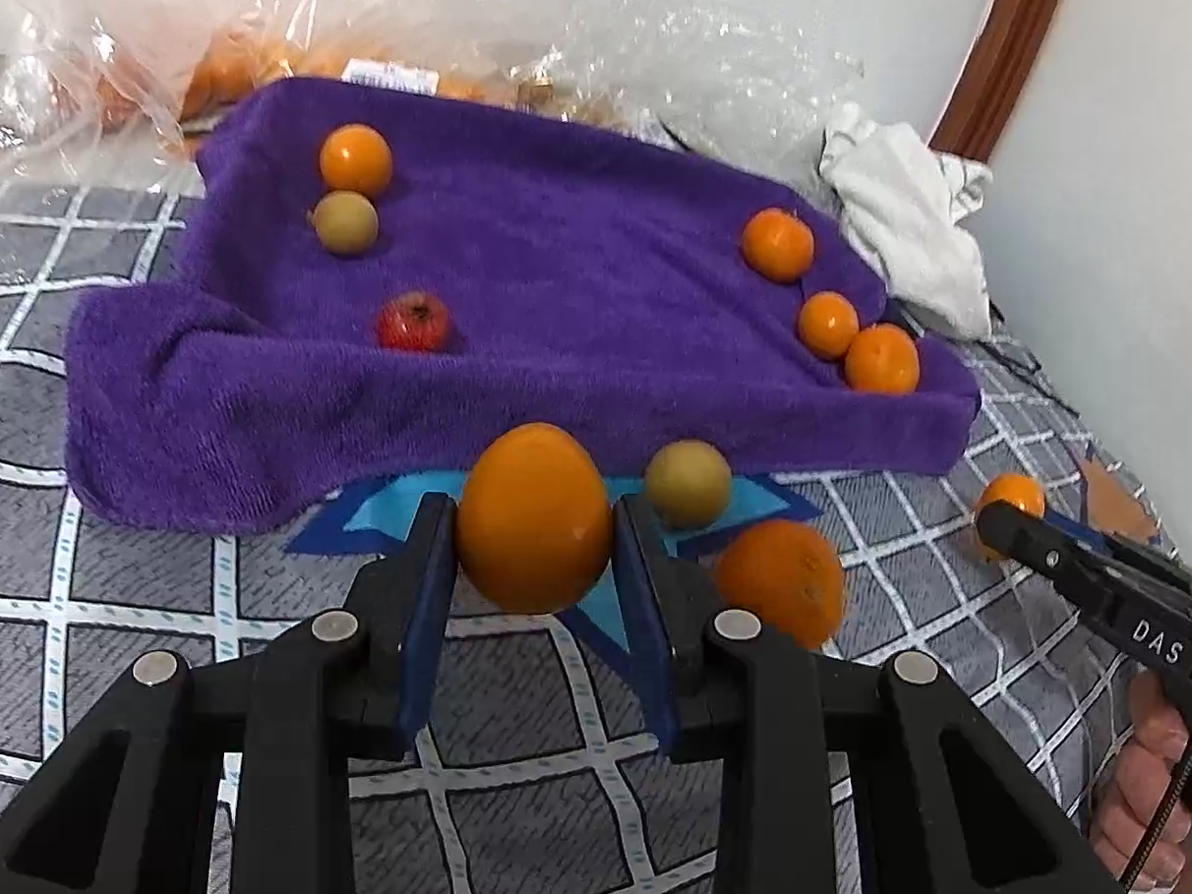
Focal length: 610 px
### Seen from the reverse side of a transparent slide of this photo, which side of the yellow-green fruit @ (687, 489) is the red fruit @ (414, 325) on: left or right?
Right

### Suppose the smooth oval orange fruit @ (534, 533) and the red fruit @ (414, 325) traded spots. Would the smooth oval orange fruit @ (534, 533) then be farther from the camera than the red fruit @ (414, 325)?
Yes

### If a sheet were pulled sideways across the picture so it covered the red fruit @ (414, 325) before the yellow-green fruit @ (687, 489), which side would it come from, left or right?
Left

